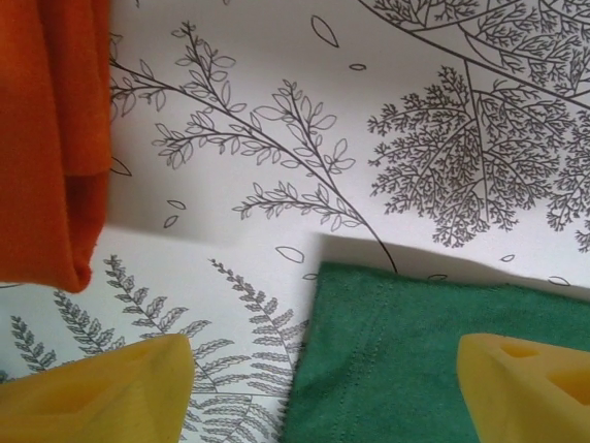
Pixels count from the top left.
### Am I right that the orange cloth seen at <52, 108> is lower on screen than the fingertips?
no

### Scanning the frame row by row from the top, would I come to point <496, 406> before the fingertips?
no

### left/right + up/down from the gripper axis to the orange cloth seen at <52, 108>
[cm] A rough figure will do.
6 cm left / 5 cm up

